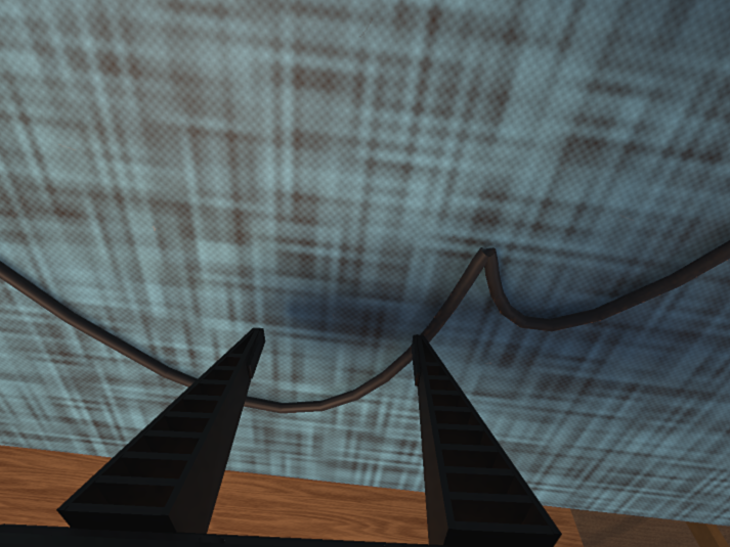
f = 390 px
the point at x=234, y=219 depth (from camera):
133mm
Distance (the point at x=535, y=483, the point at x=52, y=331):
250mm
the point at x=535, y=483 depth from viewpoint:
216mm
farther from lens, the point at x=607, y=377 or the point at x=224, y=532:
The point at x=224, y=532
